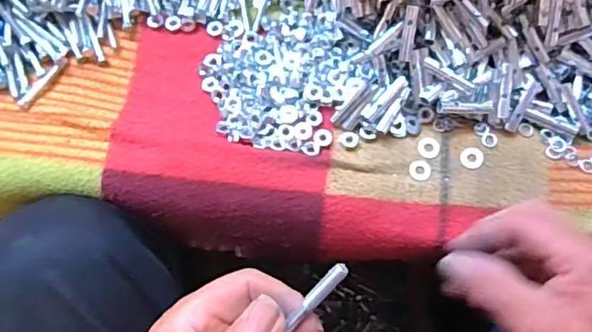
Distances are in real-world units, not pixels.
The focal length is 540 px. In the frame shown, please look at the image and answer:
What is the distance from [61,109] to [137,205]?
0.356 ft

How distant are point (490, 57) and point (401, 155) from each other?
110mm

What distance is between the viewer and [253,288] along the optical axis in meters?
0.282

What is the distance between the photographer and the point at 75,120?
451 mm

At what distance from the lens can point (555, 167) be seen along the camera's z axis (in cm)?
43.3

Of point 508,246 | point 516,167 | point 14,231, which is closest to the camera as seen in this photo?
point 508,246

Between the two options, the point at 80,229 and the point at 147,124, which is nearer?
the point at 80,229

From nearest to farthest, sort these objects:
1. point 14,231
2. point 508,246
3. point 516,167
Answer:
point 508,246
point 14,231
point 516,167

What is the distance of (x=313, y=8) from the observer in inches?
18.51

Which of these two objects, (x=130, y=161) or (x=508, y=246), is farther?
(x=130, y=161)

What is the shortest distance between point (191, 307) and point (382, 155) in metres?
0.224

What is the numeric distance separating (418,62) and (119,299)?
0.957 feet

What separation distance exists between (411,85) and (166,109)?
0.208 m

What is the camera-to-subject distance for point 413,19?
16.43 inches

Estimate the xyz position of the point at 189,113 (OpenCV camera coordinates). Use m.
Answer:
(-0.090, -0.045, 0.459)

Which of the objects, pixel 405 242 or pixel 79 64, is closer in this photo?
pixel 405 242

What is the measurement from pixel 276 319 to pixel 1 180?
30.1cm

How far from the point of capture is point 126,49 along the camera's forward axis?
482 mm

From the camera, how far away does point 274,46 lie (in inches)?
18.13

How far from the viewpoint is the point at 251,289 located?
11.11 inches

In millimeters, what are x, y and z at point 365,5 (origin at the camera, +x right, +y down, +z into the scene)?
(56, -129, 433)

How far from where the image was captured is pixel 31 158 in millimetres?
444

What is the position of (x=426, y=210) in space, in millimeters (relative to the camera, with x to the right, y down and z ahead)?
(103, 35, 428)
